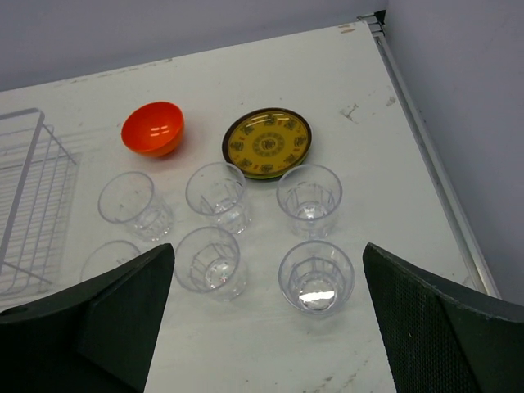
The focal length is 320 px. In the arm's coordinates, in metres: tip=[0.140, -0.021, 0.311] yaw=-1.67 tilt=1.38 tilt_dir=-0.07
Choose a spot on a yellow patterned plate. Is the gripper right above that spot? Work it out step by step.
Yellow patterned plate: at (268, 141)
Where the gripper would land: (304, 328)
Gap right in the image ≈ -0.047 m
Gap up in the image ≈ 0.300 m
Image right, in the arm's axes = (cos(yaw), sin(yaw)) = (cos(-1.67), sin(-1.67)) = (-0.099, -0.995)
Image up, in the arm's axes = (-sin(yaw), cos(yaw)) = (0.995, -0.099)
Move = gap right × image right + gap up × image up = -0.047 × (-0.099, -0.995) + 0.300 × (0.995, -0.099) = (0.303, 0.017) m
Target = tip + move = (0.140, -0.021) + (0.303, 0.017) = (0.443, -0.004) m
Length of the move = √(0.303² + 0.017²) = 0.303 m
Lined up (within 0.02 m)? 0.303 ≥ 0.02, so no
